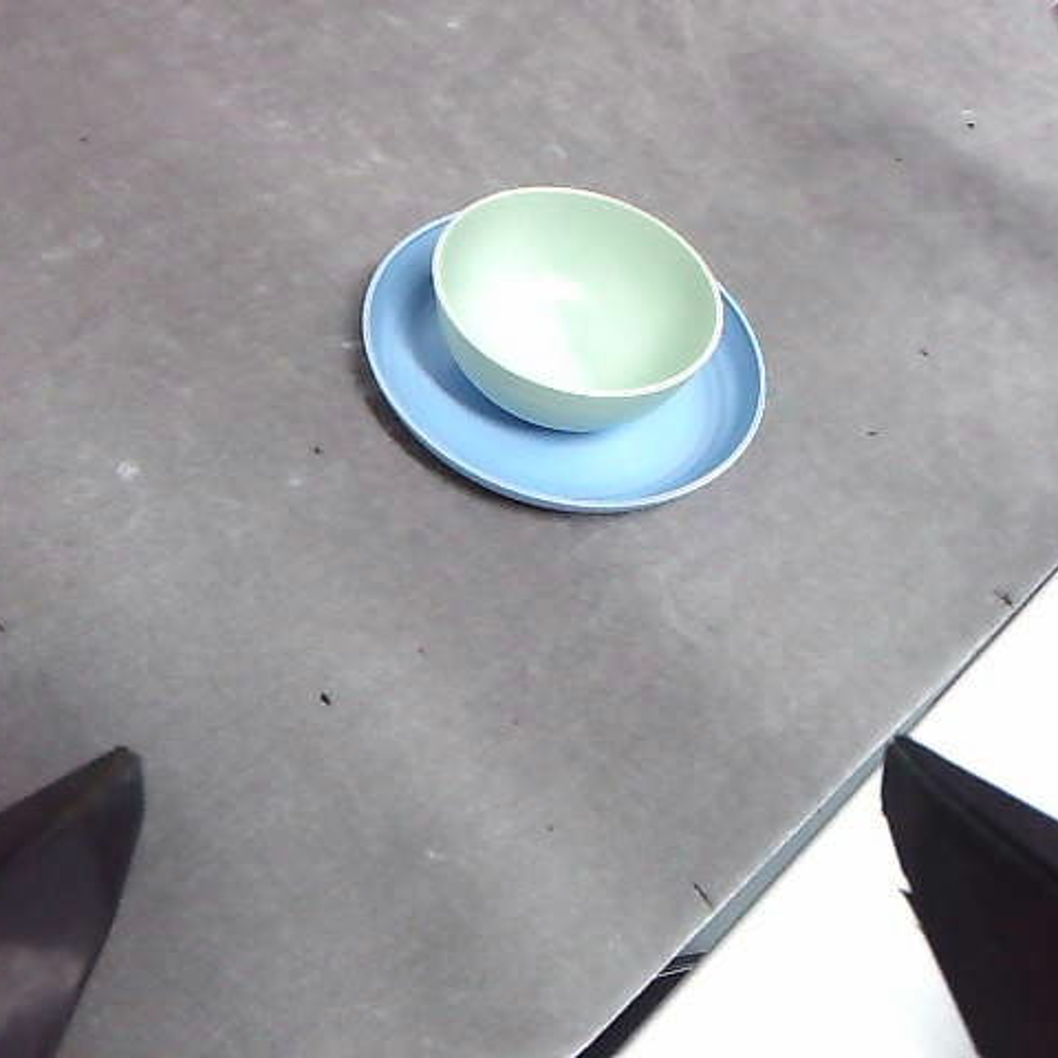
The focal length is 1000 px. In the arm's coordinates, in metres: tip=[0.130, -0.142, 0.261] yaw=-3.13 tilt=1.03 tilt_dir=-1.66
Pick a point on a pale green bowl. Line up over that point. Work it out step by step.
Pale green bowl: pixel (576, 307)
Where the gripper would land: below the picture
Offset right in the picture ≈ 0.066 m
Offset up in the picture ≈ 0.364 m
Picture right, in the arm's axes = (cos(yaw), sin(yaw)) = (cos(-3.13), sin(-3.13)) = (-1.000, -0.012)
Picture up, in the arm's axes = (-sin(yaw), cos(yaw)) = (0.012, -1.000)
Move = offset right · picture right + offset up · picture up = 0.066 · (-1.000, -0.012) + 0.364 · (0.012, -1.000) = (-0.062, -0.365) m
Target = tip + move = (0.130, -0.142) + (-0.062, -0.365) = (0.068, -0.507) m
Length of the move = √((-0.062)² + (-0.365)²) = 0.370 m
Lined up before the move (within 0.02 m)? 0.370 ≥ 0.02, so no
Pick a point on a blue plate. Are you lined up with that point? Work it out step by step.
Blue plate: pixel (660, 457)
Where the gripper would land: below the picture
Offset right in the picture ≈ 0.104 m
Offset up in the picture ≈ 0.268 m
Picture right, in the arm's axes = (cos(yaw), sin(yaw)) = (cos(-3.13), sin(-3.13)) = (-1.000, -0.012)
Picture up, in the arm's axes = (-sin(yaw), cos(yaw)) = (0.012, -1.000)
Move = offset right · picture right + offset up · picture up = 0.104 · (-1.000, -0.012) + 0.268 · (0.012, -1.000) = (-0.101, -0.269) m
Target = tip + move = (0.130, -0.142) + (-0.101, -0.269) = (0.029, -0.411) m
Length of the move = √((-0.101)² + (-0.269)²) = 0.287 m
Lined up (within 0.02 m)? 0.287 ≥ 0.02, so no
